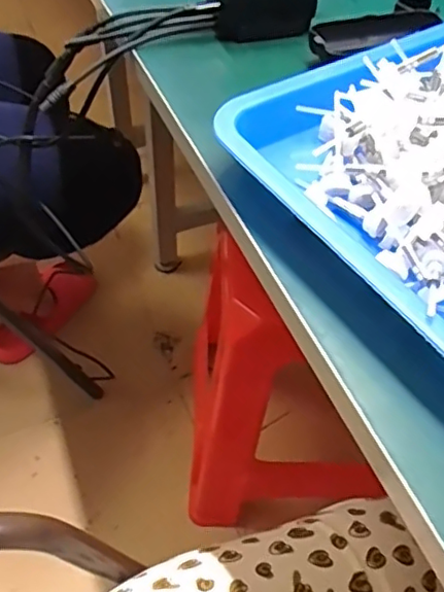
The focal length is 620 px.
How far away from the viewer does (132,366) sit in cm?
120.5

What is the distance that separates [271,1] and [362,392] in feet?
1.151

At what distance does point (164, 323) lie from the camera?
1283 millimetres

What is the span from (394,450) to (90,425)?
3.016 feet

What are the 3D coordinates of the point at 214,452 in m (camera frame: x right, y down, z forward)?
(-0.010, 0.216, 0.853)

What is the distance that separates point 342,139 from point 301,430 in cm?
80.0

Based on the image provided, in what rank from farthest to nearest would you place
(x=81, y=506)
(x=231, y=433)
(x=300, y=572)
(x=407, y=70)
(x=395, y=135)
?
(x=81, y=506)
(x=231, y=433)
(x=300, y=572)
(x=407, y=70)
(x=395, y=135)

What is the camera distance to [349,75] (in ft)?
1.354

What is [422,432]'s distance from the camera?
0.929 ft

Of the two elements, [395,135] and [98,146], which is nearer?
[395,135]

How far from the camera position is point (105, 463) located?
3.476ft

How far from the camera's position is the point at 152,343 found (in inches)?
48.54

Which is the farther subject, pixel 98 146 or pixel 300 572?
pixel 98 146

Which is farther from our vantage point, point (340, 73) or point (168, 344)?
point (168, 344)

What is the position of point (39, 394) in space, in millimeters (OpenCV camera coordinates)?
(-341, 185, 1144)

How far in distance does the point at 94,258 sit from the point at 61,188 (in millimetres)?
584

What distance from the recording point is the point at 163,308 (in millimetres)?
1299

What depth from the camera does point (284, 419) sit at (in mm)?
1103

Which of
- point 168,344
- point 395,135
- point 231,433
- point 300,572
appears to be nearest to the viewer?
point 395,135

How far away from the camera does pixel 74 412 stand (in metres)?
1.142

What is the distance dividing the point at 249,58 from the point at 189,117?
0.093m

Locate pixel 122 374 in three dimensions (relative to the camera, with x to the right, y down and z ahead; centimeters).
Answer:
(-19.5, 15.3, 119.6)

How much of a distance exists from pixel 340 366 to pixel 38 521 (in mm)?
242
